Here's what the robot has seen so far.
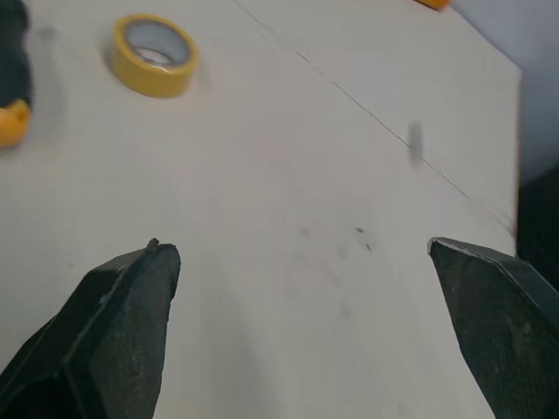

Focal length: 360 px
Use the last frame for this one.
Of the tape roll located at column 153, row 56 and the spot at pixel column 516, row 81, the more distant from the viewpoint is the spot at pixel column 516, row 81.
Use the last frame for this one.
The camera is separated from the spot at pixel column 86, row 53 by 8.0 inches.
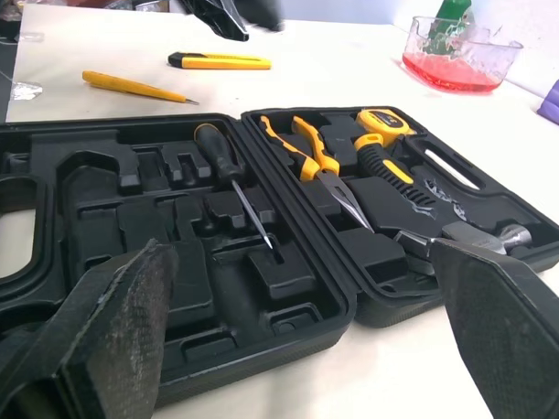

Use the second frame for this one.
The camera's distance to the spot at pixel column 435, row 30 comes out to 25.3 inches.
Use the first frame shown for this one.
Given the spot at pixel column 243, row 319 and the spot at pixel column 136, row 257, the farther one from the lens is the spot at pixel column 243, row 319.
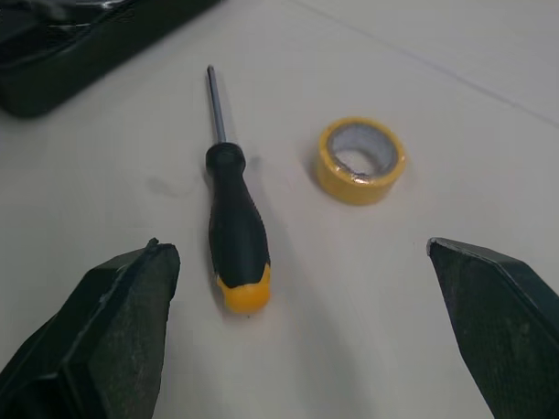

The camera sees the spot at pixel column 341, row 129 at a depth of 7.7 inches.
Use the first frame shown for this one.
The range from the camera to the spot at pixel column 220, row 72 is 9.7 inches.
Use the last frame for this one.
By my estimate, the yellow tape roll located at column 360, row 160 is 7.8 inches from the camera.
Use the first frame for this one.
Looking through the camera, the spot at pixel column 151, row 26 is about 8.1 inches away.
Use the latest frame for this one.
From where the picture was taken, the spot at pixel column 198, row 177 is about 7.7 inches away.
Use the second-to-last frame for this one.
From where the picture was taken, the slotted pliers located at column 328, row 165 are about 11.5 inches away.
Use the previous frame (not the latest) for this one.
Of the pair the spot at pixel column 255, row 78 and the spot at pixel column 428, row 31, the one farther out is the spot at pixel column 428, row 31.
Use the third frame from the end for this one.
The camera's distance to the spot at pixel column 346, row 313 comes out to 7.7 inches.
